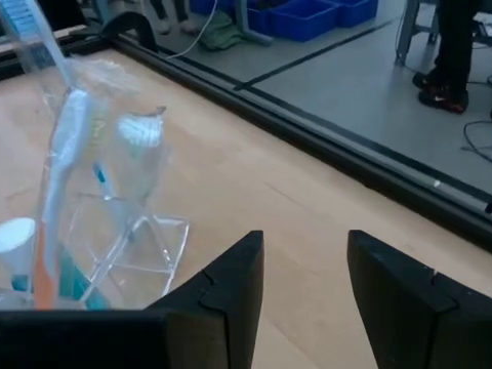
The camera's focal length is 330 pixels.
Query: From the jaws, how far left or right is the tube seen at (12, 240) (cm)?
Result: left by 13.8
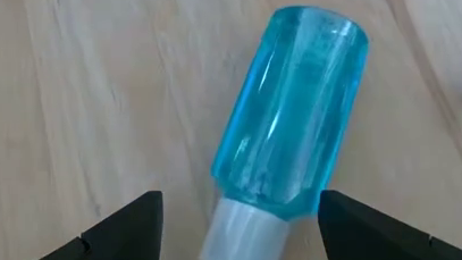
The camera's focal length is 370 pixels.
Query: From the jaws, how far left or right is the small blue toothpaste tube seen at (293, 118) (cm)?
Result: right by 1.7
